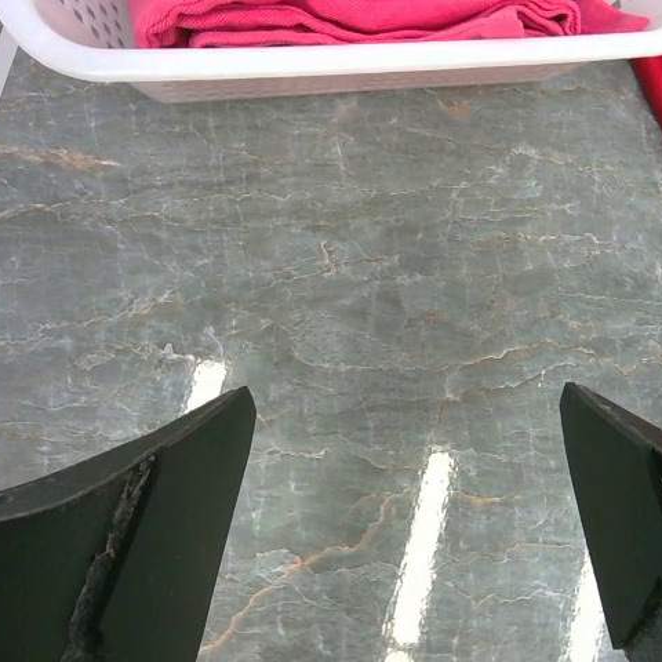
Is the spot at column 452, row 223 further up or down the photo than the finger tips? up
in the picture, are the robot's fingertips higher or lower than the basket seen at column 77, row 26 lower
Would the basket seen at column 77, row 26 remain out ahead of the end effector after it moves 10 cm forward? yes
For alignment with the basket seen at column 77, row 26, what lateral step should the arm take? left 155 mm
